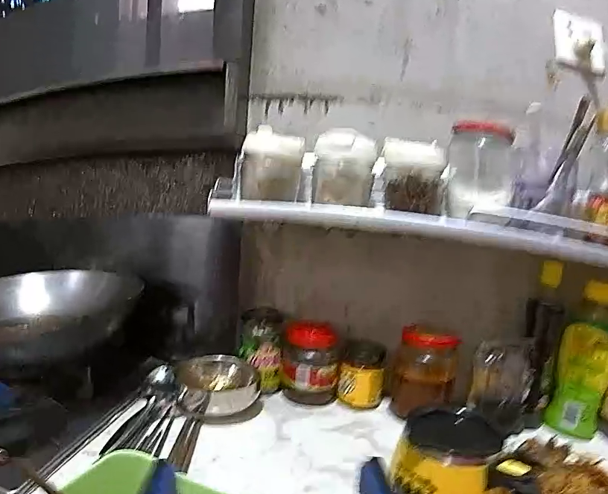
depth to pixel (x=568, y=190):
21 inches
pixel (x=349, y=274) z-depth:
27 inches
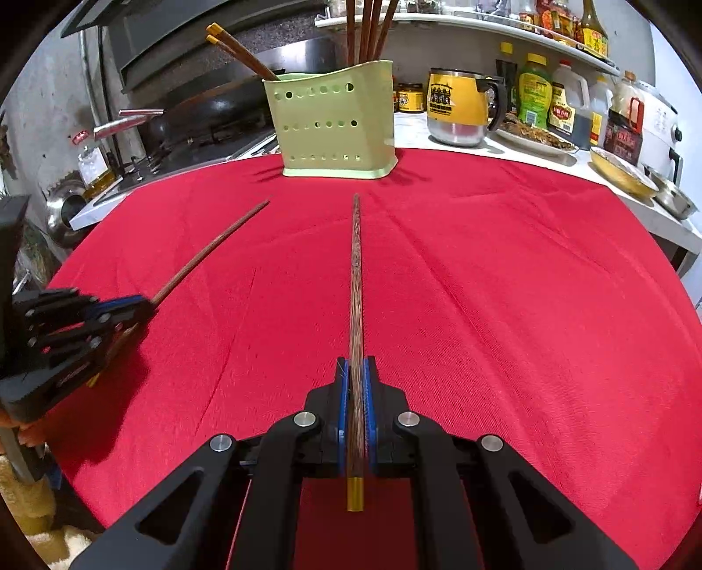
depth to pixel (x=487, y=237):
8 inches
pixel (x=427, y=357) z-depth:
5 inches
